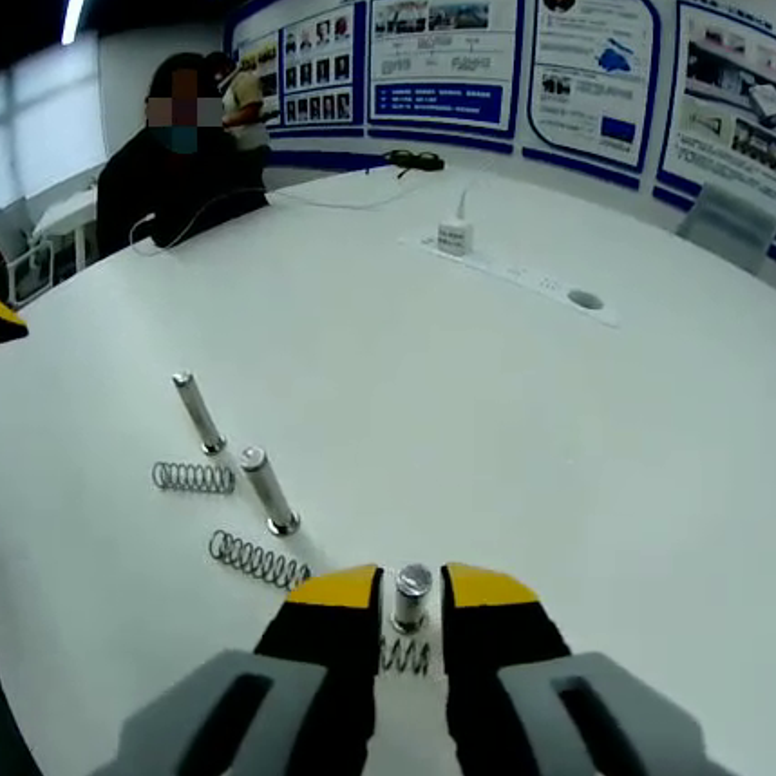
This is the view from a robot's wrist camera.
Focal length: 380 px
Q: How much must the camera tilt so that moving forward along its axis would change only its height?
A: 48 degrees
